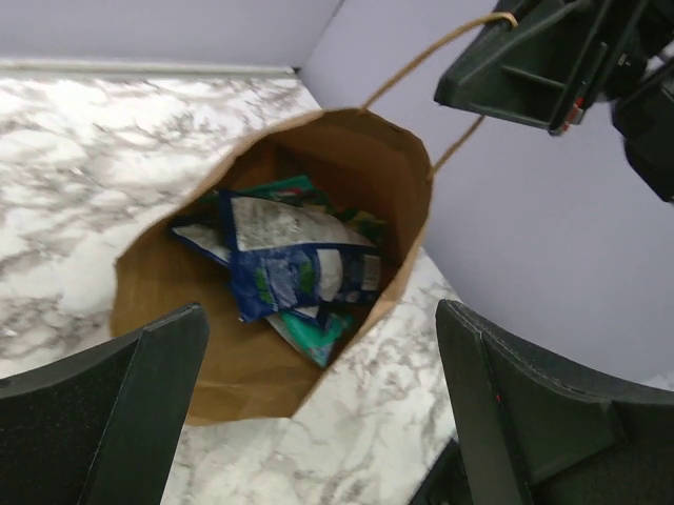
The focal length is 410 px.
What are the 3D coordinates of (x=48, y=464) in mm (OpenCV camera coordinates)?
(-48, 34, 67)

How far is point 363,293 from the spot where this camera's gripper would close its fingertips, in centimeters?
38.9

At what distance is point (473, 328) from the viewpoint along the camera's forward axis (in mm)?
112

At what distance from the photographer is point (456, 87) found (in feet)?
0.648

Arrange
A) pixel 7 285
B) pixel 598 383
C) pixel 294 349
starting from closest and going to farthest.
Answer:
pixel 598 383 → pixel 7 285 → pixel 294 349

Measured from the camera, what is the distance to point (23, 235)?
0.414 meters

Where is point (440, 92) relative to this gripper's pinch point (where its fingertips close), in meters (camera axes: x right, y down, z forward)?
(0.057, -0.100, 0.054)

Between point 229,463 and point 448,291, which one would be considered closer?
point 229,463

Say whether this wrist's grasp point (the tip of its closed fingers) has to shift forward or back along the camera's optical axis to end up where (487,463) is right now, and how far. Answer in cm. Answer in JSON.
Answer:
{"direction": "back", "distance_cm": 4.8}

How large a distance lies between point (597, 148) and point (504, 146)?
0.141m

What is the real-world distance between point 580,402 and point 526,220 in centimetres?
74.0

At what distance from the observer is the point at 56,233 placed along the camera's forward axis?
17.08 inches

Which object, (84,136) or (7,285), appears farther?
(84,136)

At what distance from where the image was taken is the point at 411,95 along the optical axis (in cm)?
78.9

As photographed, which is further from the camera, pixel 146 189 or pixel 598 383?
pixel 146 189

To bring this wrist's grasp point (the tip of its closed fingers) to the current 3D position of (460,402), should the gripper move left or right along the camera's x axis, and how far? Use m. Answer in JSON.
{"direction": "right", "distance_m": 0.043}

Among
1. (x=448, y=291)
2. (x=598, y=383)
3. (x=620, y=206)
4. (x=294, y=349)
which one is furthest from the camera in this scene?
(x=448, y=291)

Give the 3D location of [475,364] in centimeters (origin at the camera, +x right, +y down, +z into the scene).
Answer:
(3.5, 2.8, 10.8)

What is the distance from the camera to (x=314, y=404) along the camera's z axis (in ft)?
1.676

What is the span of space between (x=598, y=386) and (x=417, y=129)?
78.8 cm

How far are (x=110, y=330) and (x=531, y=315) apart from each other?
0.705 meters

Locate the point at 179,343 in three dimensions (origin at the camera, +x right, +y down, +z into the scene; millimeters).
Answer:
(-48, 25, 121)

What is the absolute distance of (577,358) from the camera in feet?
2.493

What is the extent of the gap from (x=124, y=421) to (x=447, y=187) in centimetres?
77.7

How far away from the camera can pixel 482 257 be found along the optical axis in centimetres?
80.7

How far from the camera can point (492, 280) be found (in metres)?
0.811

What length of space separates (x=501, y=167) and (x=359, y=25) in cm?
39.4
